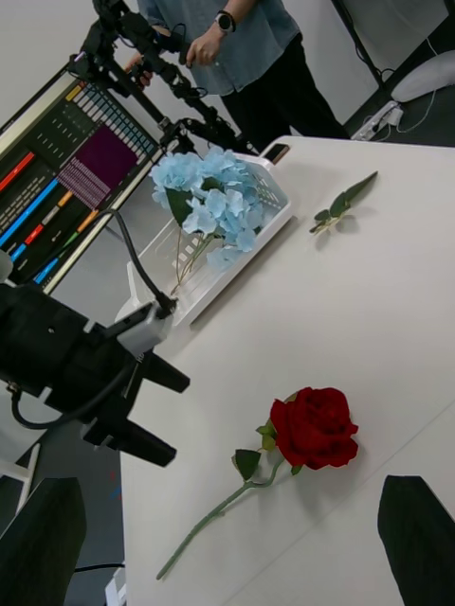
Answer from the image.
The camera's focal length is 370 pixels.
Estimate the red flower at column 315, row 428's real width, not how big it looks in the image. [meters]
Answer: 0.072 meters
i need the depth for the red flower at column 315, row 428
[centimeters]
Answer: 33.9 centimeters
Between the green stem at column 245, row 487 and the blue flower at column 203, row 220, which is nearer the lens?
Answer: the green stem
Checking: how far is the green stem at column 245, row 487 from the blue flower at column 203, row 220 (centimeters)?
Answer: 42.7 centimeters
